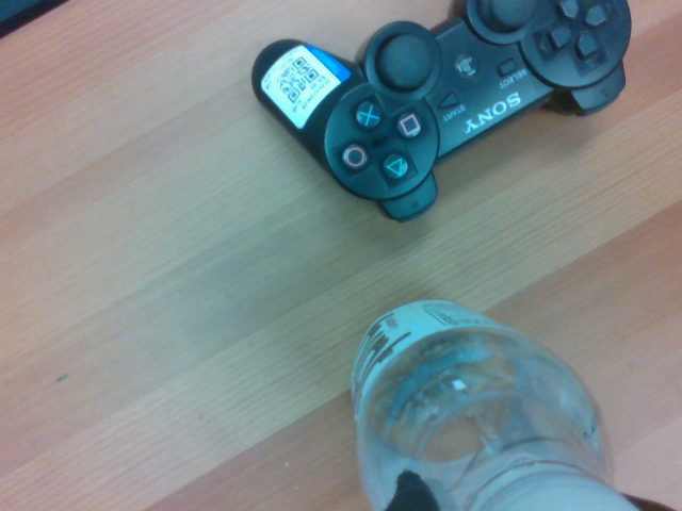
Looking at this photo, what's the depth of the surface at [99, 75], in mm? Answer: Looks like 287mm.
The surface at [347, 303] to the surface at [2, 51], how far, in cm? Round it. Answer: Approximately 19cm.
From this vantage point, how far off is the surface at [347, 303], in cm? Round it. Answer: 29cm from the camera.
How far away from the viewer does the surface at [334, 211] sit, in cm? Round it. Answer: Depth: 29cm.
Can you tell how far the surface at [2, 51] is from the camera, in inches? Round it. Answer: The surface at [2, 51] sits about 11in away.
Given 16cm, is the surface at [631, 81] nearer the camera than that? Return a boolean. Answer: False
